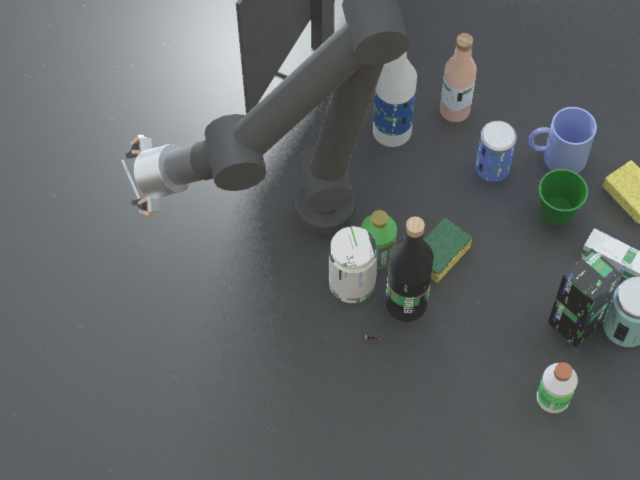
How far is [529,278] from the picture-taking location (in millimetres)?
2632

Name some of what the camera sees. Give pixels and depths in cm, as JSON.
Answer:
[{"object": "can", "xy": [495, 151], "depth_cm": 262.8}, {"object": "bottle", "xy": [409, 274], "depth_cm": 242.6}]

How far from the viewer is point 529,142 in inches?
106.57

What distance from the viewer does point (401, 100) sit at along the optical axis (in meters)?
2.626

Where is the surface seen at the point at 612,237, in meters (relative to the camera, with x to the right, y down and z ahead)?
(0.540, -0.005, 2.627)

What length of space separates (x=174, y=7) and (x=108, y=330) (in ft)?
2.402

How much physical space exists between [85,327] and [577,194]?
0.945 meters

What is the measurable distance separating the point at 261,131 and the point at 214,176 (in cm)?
10.7

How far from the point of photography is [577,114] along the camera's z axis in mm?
2687

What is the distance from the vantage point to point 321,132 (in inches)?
97.07

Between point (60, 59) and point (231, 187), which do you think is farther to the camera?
point (60, 59)

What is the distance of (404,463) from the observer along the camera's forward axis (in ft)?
8.092

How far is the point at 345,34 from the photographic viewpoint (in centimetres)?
220.4

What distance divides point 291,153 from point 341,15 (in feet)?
1.108

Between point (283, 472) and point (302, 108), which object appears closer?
point (302, 108)

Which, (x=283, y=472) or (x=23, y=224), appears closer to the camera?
(x=283, y=472)

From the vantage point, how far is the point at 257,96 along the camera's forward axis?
267.4 cm

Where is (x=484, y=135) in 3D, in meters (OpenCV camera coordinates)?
(0.305, -0.193, 2.635)
